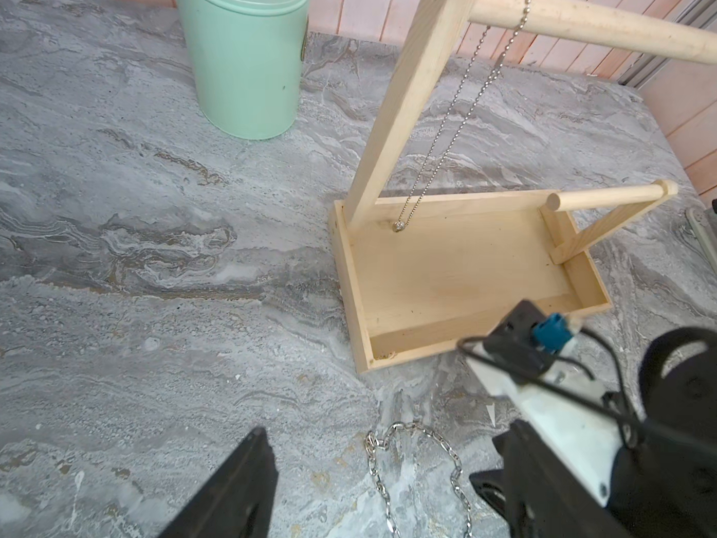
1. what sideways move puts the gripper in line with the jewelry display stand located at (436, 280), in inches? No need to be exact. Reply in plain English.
The side offset from the fingertips to the jewelry display stand located at (436, 280) works out to 2 inches right.
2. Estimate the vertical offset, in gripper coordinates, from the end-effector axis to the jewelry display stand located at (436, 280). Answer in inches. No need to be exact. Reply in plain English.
The TCP, moving up or down in gripper coordinates to center on the jewelry display stand located at (436, 280), needs to go 5 inches down.
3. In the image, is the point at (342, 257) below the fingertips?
No.
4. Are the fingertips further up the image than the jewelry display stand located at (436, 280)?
No.
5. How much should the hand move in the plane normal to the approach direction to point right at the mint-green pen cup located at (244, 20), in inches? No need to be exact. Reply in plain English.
Aligning the claw with the mint-green pen cup located at (244, 20) in the gripper frame takes 4 inches left and 4 inches up.
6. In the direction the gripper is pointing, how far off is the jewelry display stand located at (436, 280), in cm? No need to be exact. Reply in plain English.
The approach depth from the fingertips to the jewelry display stand located at (436, 280) is about 25 centimeters.
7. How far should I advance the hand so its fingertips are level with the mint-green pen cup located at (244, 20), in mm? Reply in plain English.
The along-axis distance from the fingertips to the mint-green pen cup located at (244, 20) works out to 243 millimeters.
